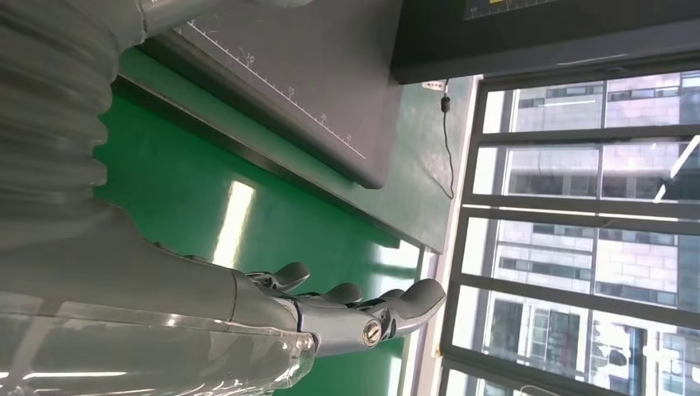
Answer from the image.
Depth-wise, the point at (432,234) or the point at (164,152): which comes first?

The point at (164,152) is closer.

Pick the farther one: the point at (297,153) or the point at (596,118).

The more distant is the point at (596,118).

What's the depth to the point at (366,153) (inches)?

It's about 15.8 inches away.

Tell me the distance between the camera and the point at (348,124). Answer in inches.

The camera is 14.5 inches from the point at (348,124).

